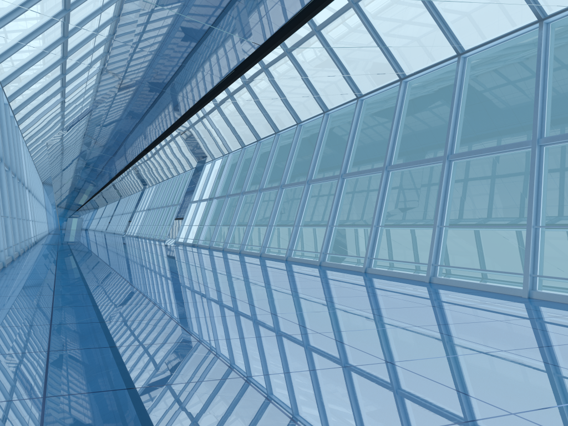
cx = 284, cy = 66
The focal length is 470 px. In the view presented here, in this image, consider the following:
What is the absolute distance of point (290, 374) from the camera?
274cm

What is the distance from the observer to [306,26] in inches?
265

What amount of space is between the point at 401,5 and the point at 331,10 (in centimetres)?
102

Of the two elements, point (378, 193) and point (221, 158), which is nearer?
point (378, 193)

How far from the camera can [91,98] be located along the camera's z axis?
493 inches

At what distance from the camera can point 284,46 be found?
297 inches

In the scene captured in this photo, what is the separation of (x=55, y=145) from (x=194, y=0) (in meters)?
17.9

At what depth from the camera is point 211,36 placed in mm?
7513

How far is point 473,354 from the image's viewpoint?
3294 millimetres

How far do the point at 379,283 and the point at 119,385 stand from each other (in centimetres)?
626

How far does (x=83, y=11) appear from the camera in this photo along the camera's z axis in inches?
301

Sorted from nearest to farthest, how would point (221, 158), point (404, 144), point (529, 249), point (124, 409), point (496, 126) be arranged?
point (124, 409)
point (529, 249)
point (221, 158)
point (404, 144)
point (496, 126)

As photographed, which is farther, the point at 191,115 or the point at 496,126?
the point at 496,126

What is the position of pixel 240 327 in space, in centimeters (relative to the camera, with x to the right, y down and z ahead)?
(-37, 223, 401)

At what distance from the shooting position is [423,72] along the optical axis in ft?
36.8

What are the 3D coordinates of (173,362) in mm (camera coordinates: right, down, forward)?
(-687, 1836, 2914)

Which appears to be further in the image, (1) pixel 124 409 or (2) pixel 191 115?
(2) pixel 191 115

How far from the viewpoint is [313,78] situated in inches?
400

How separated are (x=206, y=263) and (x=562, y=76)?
182ft

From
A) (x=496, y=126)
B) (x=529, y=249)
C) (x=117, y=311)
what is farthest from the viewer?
(x=496, y=126)

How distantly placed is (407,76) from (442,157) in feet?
8.92

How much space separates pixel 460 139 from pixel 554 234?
13.8m

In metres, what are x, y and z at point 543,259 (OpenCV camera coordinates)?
(26.46, 19.62, 47.82)
